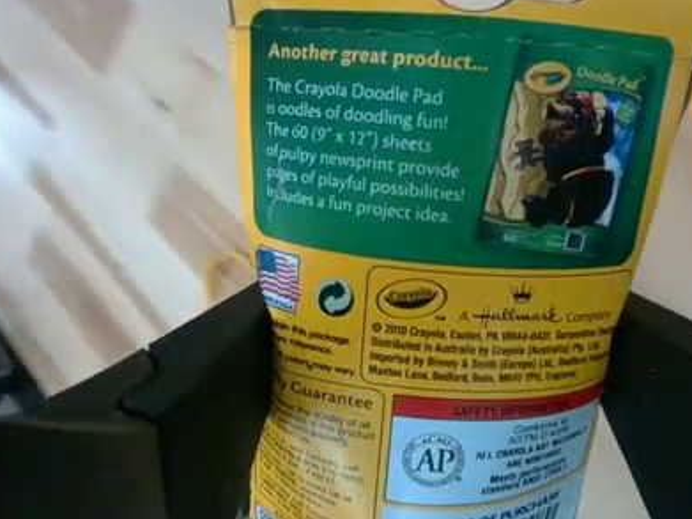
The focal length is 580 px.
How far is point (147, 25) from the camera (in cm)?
30.4
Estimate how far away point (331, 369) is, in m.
0.086
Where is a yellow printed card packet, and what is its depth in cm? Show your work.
Pixel: (452, 220)
Opposite edges: (243, 201), (653, 201)
Size in pixels = 653 − 243 = 410 px
True size ≈ 6.0 cm
Depth = focal length × true size ÷ size in pixels = 580 × 6.0 ÷ 410 = 8.5 cm
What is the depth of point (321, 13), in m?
0.071
